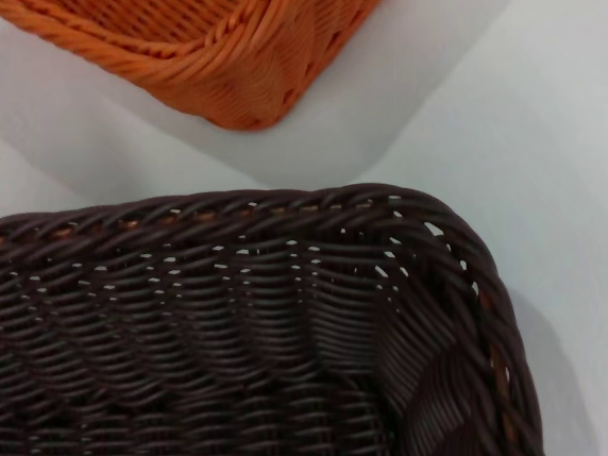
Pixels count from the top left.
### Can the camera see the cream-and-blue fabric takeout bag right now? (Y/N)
N.

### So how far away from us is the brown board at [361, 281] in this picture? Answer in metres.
This photo doesn't show any brown board.

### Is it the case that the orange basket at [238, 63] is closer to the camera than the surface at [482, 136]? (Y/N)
Y.

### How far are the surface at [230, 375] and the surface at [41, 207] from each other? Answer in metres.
Best guess: 0.136 metres.

